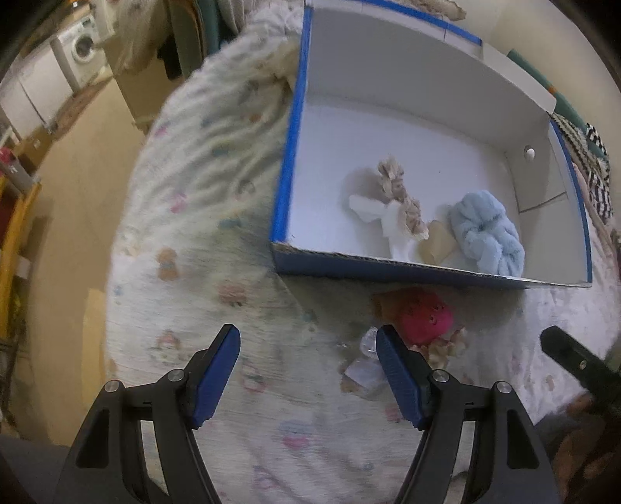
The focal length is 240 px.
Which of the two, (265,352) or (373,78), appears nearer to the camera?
(265,352)

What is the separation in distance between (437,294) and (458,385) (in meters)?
0.16

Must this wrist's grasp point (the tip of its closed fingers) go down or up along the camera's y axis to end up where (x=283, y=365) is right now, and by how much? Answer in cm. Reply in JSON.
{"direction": "down", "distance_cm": 4.4}

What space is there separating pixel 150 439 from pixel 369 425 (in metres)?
0.18

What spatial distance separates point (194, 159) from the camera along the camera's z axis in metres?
0.22

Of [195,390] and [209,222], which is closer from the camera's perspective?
[195,390]

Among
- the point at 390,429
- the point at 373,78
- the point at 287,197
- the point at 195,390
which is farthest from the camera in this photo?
the point at 373,78

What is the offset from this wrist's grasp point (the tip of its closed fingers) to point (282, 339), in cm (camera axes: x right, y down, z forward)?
(-2.0, 2.4, 4.8)

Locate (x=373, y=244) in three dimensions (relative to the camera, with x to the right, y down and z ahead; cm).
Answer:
(6.0, -1.8, 21.3)

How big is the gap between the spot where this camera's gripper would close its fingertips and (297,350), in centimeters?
5.7

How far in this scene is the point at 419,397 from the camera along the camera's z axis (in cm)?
6.4

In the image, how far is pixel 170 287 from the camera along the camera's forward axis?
0.17 metres

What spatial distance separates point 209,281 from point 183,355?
2.54 inches

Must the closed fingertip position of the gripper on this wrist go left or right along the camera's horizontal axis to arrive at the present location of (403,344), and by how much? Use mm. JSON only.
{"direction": "right", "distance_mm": 42}

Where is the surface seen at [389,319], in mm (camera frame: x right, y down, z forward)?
(69, 47, 192)

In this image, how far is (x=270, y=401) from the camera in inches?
6.36

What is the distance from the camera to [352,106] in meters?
0.24

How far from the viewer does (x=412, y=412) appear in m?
0.06

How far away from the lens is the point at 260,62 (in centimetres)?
28.3

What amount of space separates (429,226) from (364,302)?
10.5cm

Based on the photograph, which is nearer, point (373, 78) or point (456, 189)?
point (373, 78)

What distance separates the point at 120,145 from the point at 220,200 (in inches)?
44.33

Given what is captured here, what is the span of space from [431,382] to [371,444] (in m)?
0.14

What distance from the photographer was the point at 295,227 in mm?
210

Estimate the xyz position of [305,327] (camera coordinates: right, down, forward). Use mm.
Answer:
(-2, 50, 184)

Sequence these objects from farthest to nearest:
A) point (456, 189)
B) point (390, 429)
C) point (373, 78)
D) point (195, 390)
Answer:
point (456, 189) > point (373, 78) > point (390, 429) > point (195, 390)

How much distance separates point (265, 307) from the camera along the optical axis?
0.600ft
